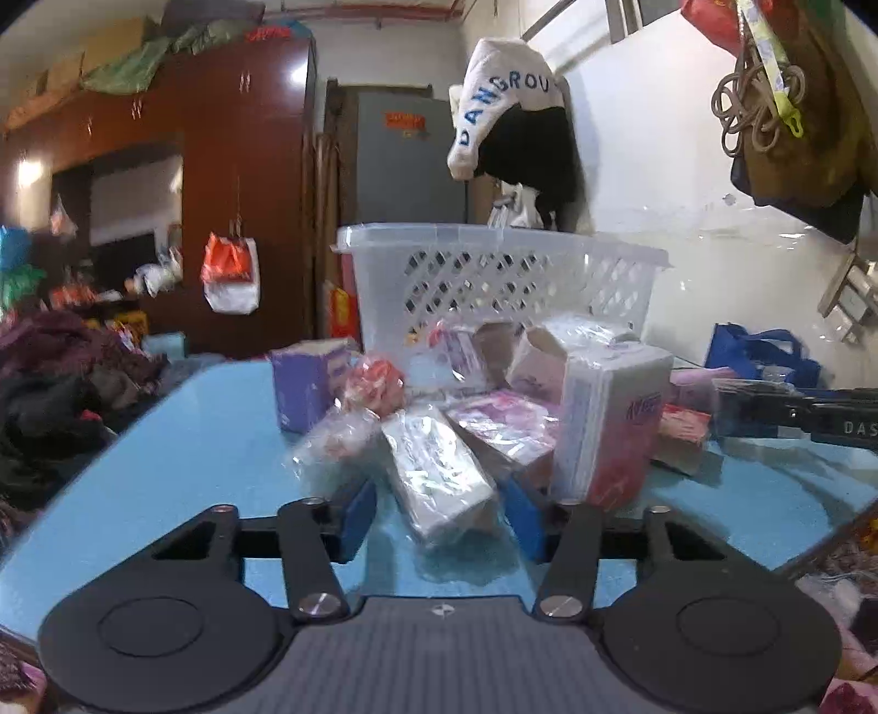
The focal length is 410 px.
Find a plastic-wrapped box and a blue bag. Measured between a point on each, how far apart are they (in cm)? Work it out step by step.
Plastic-wrapped box: pixel (443, 492), depth ~ 15.2 cm
Blue bag: pixel (733, 350), depth ~ 63.0 cm
Offset in the image plane ~ 56.7 cm
Depth offset = 63.0 - 15.2 = 47.8 cm
Distance = sqrt(offset in the image plane**2 + depth offset**2) = sqrt(56.7**2 + 47.8**2) = 74.2 cm
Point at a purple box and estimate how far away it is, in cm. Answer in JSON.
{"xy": [309, 370], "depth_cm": 23.9}
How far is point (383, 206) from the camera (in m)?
2.543
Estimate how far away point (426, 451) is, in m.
0.172
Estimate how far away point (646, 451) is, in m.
0.168
